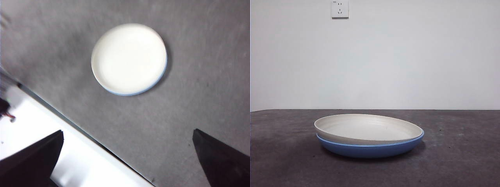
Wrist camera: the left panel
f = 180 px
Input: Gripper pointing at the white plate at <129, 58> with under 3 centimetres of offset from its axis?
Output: Yep
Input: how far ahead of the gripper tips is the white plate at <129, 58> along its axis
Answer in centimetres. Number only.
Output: 39.3
